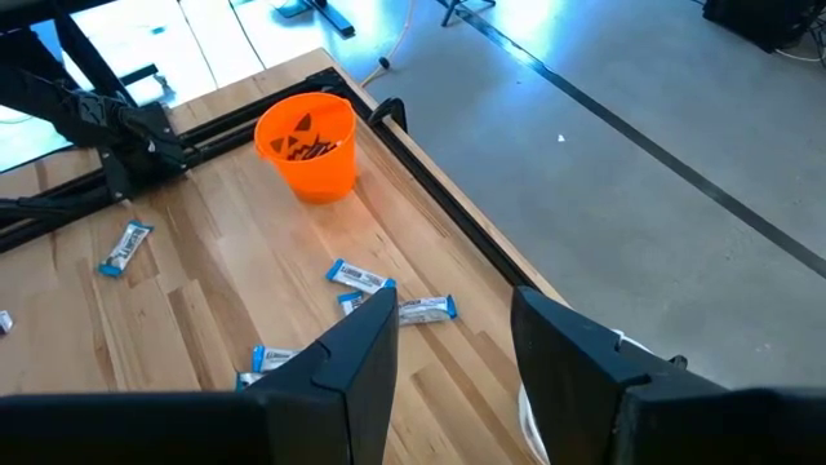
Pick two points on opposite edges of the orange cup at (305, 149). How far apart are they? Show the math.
True size ≈ 16.8 cm
Edge pixels: (305, 93), (305, 200)
Apparent size = 200 - 93 = 107 px
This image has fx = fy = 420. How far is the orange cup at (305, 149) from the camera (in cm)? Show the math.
Distance from the camera = focal length × true size / apparent size = 420 × 16.8 / 107 = 65.9 cm
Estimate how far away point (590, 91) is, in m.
2.115
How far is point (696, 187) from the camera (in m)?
1.740
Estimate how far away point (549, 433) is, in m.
0.083
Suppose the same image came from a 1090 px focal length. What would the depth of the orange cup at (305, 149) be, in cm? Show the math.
Distance from the camera = focal length × true size / apparent size = 1090 × 16.8 / 107 = 171.1 cm
